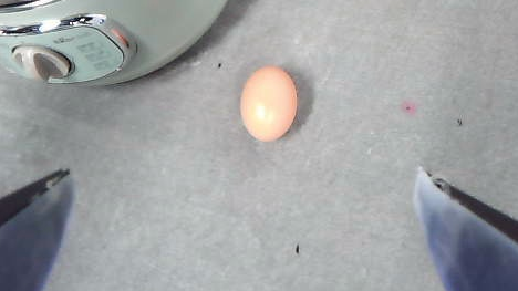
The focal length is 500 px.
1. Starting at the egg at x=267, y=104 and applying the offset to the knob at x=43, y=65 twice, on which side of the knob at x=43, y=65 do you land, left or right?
left
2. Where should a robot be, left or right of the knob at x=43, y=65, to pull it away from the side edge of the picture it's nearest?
right
